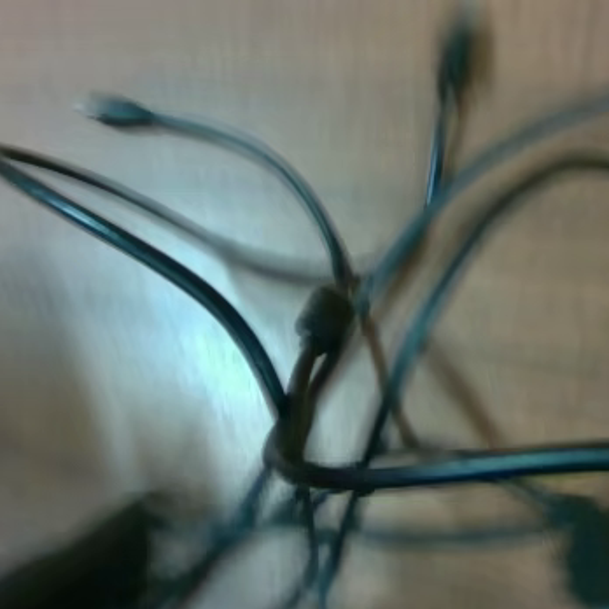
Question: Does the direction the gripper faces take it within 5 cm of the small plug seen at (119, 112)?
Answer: no

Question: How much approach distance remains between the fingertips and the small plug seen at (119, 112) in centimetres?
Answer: 16.2

